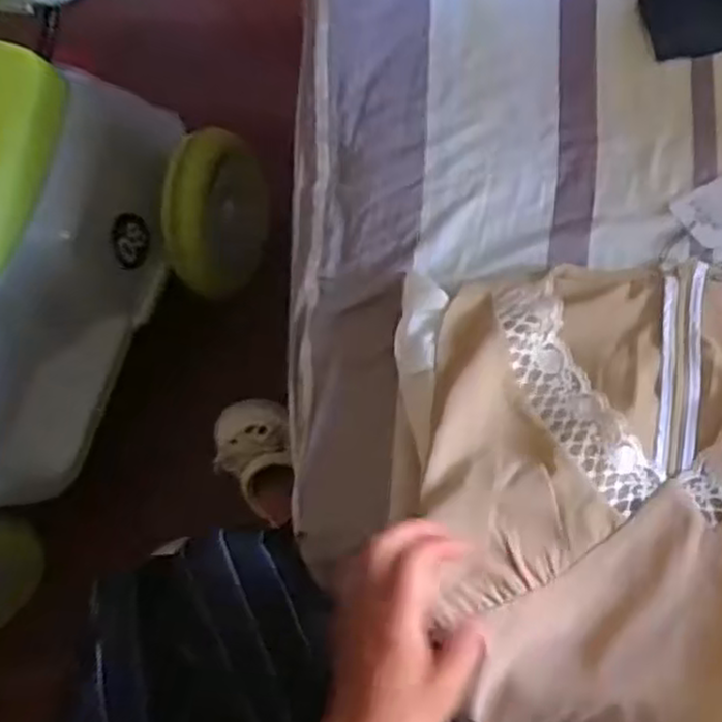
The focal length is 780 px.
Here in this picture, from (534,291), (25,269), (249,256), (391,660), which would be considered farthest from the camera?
(249,256)

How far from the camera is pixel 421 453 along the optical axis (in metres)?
0.533

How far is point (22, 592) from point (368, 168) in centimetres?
73.0

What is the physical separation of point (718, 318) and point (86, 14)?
1.347 meters

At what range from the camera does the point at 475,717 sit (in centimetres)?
46.4

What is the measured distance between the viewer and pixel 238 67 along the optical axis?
5.509 ft

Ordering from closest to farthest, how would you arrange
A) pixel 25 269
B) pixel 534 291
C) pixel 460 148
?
pixel 534 291, pixel 460 148, pixel 25 269

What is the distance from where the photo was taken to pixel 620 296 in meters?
0.555

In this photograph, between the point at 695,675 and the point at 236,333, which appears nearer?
the point at 695,675

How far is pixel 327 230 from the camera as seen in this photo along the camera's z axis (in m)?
0.660

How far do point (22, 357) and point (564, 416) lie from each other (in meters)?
0.689

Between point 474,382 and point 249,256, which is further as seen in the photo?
point 249,256

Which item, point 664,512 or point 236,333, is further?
point 236,333

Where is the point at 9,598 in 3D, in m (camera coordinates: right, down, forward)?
(-0.420, 0.301, 1.034)

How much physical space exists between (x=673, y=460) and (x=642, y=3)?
385 mm

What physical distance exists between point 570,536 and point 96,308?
2.377 feet

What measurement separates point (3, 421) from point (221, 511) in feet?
1.096

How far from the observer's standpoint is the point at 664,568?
46.3 cm

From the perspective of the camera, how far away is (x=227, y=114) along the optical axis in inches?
66.77

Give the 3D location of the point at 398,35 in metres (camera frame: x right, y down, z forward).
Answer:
(0.039, -0.259, 0.680)

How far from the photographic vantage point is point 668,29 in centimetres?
62.8

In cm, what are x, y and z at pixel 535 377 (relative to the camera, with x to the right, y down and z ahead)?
(12.5, 1.2, 53.9)

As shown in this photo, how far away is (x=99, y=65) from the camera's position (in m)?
1.578
